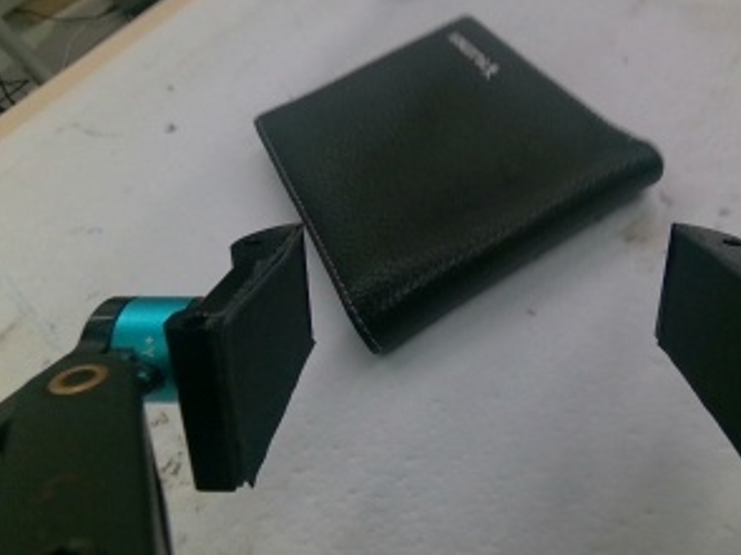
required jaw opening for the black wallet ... 92 mm
